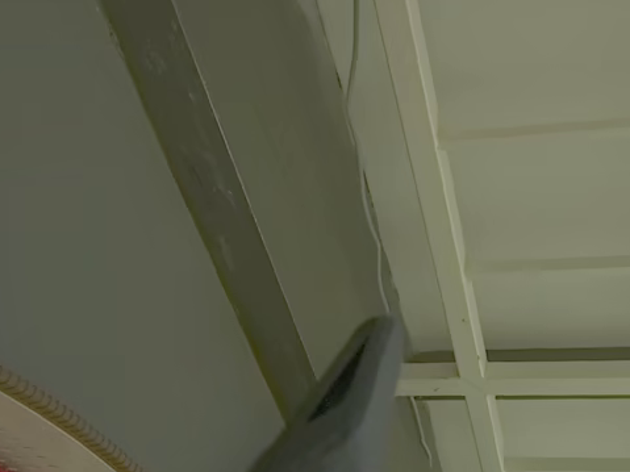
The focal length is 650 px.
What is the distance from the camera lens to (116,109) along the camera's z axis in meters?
0.70

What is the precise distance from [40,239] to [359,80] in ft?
1.73

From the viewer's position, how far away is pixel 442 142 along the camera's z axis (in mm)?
775

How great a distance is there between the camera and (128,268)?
0.69 m

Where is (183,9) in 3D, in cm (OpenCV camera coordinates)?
(-11.6, -21.0, 67.6)

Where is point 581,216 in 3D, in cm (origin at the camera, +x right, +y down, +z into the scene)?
(40.5, -3.6, 94.3)

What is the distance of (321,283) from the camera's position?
87.5cm

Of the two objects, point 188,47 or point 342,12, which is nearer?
point 188,47

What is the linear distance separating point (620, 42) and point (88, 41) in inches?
25.25

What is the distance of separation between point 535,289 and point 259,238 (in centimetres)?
42.4

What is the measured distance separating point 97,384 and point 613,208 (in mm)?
717

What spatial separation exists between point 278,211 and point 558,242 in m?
0.46

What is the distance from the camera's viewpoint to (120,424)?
2.159 feet

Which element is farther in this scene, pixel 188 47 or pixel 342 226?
pixel 342 226

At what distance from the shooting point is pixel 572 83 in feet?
2.93

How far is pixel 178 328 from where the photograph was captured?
2.430 ft

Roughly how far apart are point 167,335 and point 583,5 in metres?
0.67

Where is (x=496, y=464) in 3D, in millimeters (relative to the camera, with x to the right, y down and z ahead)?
(285, 374, 991)

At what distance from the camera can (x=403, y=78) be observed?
0.74 metres

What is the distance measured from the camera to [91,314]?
648 mm

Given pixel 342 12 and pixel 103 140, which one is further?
pixel 342 12
